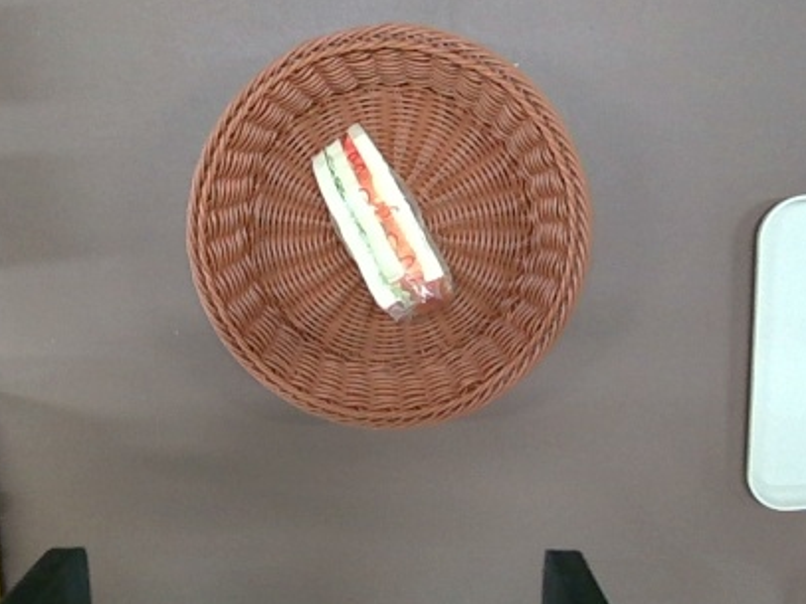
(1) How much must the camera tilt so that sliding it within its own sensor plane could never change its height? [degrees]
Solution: Around 11°.
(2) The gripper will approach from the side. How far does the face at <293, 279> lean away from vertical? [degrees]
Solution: Around 88°.
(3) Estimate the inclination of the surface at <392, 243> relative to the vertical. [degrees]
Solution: Around 53°.
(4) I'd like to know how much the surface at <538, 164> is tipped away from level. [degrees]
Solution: Around 63°.
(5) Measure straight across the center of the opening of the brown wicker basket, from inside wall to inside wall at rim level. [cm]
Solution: Around 27.5 centimetres.
